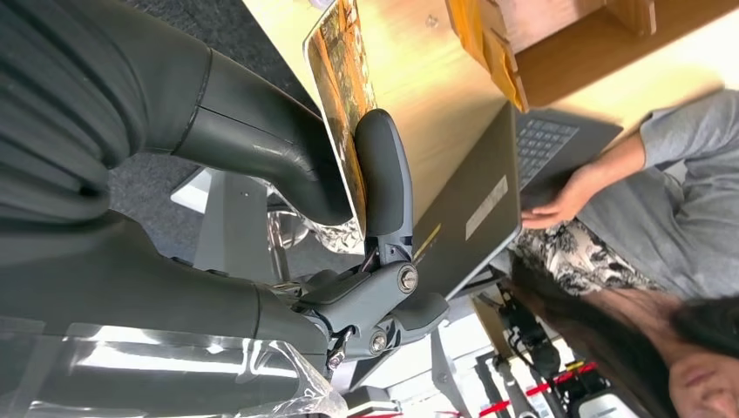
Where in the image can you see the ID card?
(338, 95)

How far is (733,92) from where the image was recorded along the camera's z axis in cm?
49.0

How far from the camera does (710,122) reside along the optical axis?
1.640ft

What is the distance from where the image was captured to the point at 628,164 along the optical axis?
1.782 feet

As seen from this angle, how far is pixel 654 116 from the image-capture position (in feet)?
1.679

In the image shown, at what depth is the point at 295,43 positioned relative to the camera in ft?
1.120
